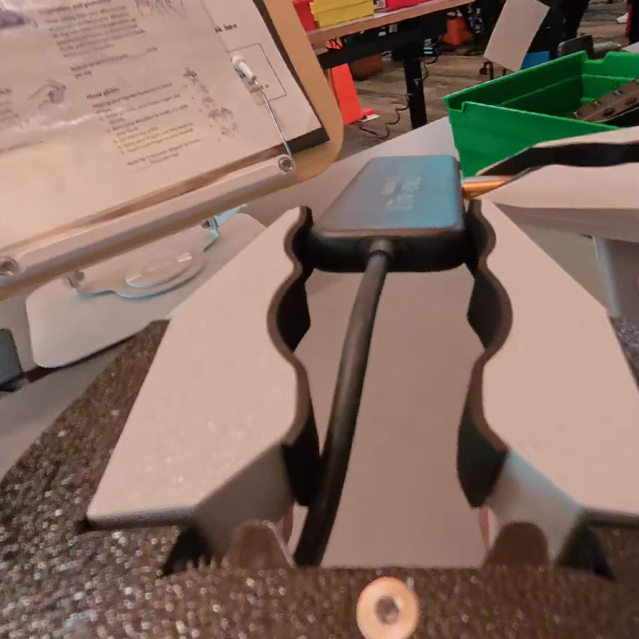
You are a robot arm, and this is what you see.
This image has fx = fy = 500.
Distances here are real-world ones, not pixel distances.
> What's the length of the vector from the spot at [139, 527] to the spot at [163, 276]?
The spot at [163, 276] lies at a distance from the spot at [139, 527] of about 43.6 centimetres.
> Which one's nearer, the spot at [139, 527] or the spot at [601, 170]?
From the camera's viewpoint, the closer of the spot at [139, 527] and the spot at [601, 170] is the spot at [139, 527].
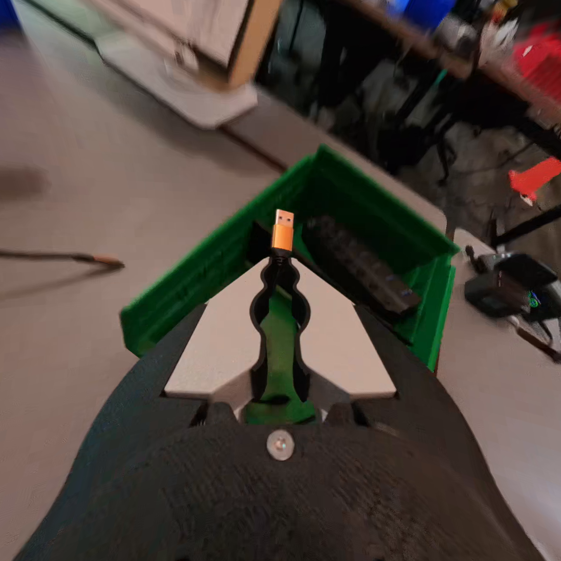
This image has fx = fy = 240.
> What's the length of the vector from the spot at [201, 405] to the spot at [459, 110]?
The spot at [459, 110] lies at a distance from the spot at [201, 405] of about 208.1 centimetres.
> Which one's nearer, the spot at [459, 110] or the spot at [230, 86]?
From the camera's viewpoint, the closer of the spot at [459, 110] and the spot at [230, 86] is the spot at [230, 86].
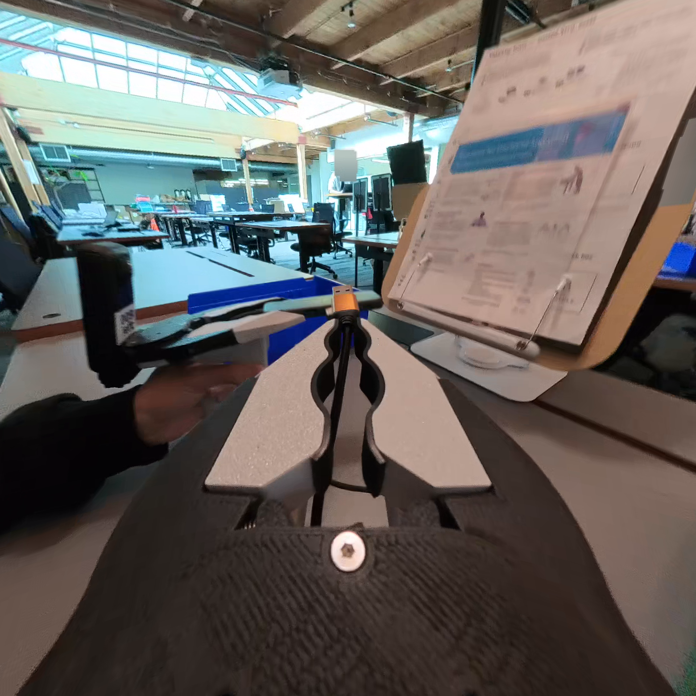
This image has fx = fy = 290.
> What's the length of the vector from the spot at [300, 488] to the spot at [83, 666]?
The spot at [83, 666] lies at a distance from the spot at [300, 488] of about 4.0 centimetres.
> Which one's nearer, the spot at [488, 9] or the spot at [223, 497]?
From the camera's viewpoint, the closer of the spot at [488, 9] and the spot at [223, 497] is the spot at [223, 497].
